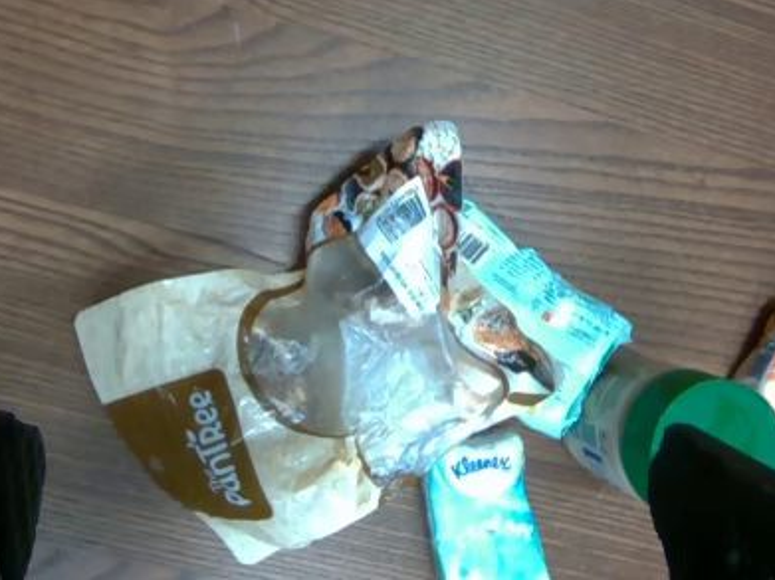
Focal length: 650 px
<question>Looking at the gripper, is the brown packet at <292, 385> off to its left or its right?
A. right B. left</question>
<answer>B</answer>
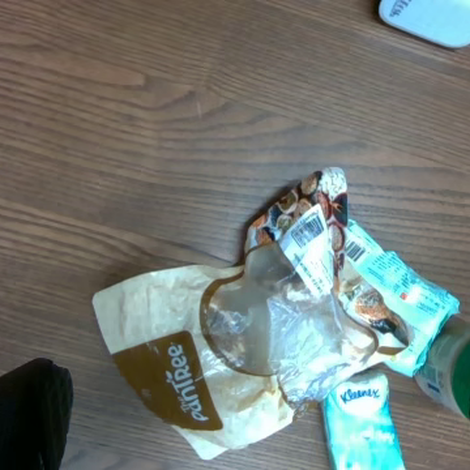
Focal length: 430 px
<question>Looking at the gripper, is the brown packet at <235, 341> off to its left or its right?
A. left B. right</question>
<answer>A</answer>
